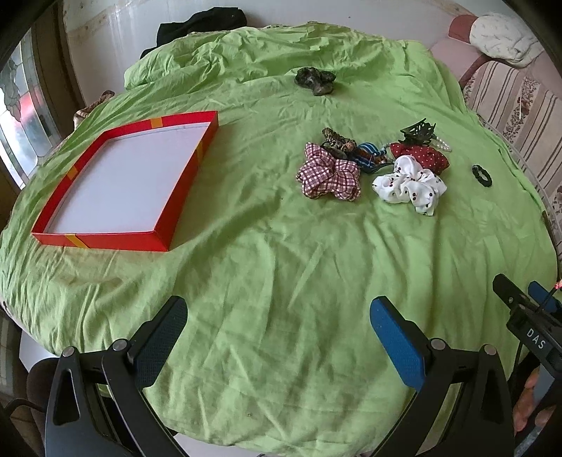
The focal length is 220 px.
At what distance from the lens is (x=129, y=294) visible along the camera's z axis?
0.146 metres

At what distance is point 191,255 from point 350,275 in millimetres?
130

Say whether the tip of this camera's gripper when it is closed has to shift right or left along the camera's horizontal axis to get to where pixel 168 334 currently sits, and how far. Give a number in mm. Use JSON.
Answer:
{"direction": "left", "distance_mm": 50}

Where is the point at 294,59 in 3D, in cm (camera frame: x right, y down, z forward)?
(4.0, -47.1, 44.1)

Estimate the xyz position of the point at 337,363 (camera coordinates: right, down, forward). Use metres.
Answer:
(0.041, 0.091, 0.130)

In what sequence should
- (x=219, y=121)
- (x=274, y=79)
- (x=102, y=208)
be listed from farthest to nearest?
1. (x=274, y=79)
2. (x=219, y=121)
3. (x=102, y=208)

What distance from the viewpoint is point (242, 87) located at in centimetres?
44.5

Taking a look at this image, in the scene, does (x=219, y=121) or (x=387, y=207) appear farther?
(x=219, y=121)

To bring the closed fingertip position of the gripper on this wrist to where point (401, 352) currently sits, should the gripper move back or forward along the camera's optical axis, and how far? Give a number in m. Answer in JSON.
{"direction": "back", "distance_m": 0.063}

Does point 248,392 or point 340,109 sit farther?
point 340,109

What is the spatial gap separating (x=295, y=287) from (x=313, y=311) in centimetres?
2.3

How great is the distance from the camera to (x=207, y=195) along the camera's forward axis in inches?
8.92

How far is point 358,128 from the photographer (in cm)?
32.9

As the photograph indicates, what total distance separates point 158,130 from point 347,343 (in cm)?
42.7

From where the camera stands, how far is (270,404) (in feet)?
0.374

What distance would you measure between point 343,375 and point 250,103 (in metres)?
0.459

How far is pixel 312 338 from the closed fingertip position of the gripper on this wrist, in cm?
4.7

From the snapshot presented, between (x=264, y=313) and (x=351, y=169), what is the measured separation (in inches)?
6.65

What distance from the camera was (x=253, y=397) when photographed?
0.116 meters

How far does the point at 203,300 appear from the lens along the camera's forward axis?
0.509ft

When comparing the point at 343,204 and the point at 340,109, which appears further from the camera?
the point at 340,109

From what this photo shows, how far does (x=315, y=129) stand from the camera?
311 millimetres

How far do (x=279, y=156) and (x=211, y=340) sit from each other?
22.5 centimetres

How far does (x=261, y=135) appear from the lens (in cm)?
30.1

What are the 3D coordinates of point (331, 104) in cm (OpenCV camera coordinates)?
(10.7, -27.1, 38.2)

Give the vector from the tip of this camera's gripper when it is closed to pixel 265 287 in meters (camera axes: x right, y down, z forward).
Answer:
(-0.011, 0.005, 0.030)

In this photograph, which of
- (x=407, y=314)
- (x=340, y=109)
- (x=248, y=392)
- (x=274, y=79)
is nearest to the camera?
(x=248, y=392)
